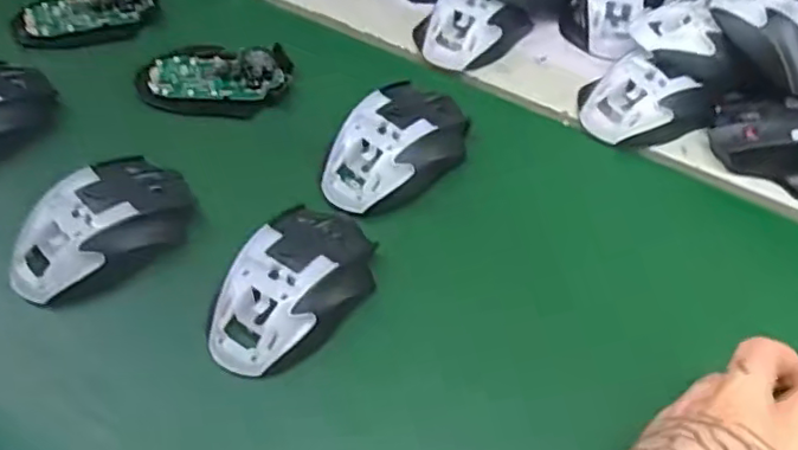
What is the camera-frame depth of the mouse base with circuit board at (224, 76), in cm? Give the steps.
Edges: (134, 83), (291, 79)
Physical size parallel to the image plane ≈ 11.8 cm
Apparent size = sqrt((291 - 134)^2 + (83 - 79)^2) = 157 px
Focal length ≈ 720 px
Depth = focal length * physical size / apparent size = 720 * 11.8 / 157 = 54.1 cm
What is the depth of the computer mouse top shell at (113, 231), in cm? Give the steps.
Edges: (9, 283), (183, 177)
Physical size parallel to the image plane ≈ 12.8 cm
Apparent size = sqrt((183 - 9)^2 + (283 - 177)^2) = 204 px
Depth = focal length * physical size / apparent size = 720 * 12.8 / 204 = 45.2 cm
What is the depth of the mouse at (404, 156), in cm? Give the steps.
Edges: (325, 198), (452, 99)
Physical size parallel to the image plane ≈ 11.0 cm
Apparent size = sqrt((452 - 325)^2 + (198 - 99)^2) = 161 px
Depth = focal length * physical size / apparent size = 720 * 11.0 / 161 = 49.2 cm
